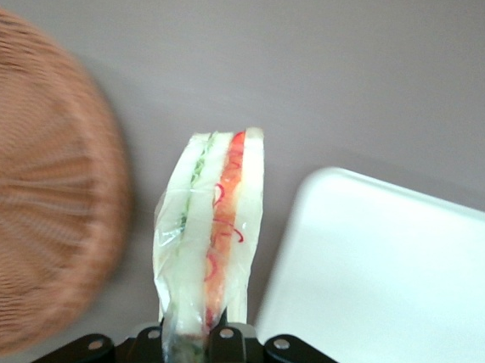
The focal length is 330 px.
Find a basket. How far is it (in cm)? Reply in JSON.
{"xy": [28, 190], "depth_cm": 30.1}
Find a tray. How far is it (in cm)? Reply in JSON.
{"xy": [384, 284], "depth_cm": 32.9}
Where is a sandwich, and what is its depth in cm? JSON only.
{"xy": [210, 224], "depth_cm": 14.7}
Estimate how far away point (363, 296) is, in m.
0.331
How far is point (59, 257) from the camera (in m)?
0.308
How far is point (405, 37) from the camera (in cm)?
30.2
